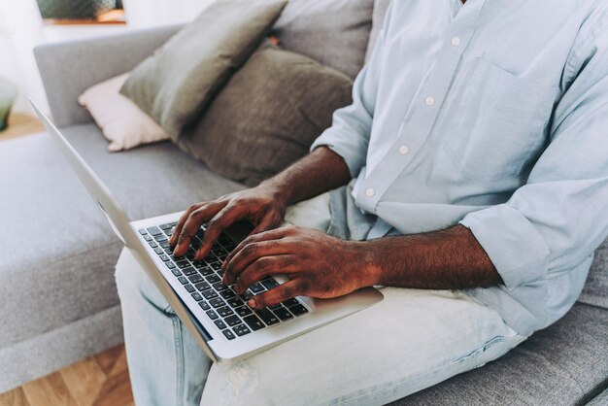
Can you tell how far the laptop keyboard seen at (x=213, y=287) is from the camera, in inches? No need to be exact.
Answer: Around 38 in.
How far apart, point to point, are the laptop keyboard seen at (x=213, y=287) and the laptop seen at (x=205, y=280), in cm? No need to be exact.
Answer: Around 2 cm.
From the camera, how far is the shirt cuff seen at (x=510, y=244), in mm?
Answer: Around 940 mm.
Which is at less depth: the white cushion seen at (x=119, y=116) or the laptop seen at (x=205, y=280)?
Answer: The laptop.
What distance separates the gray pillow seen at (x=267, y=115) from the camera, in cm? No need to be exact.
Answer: Around 143 cm.
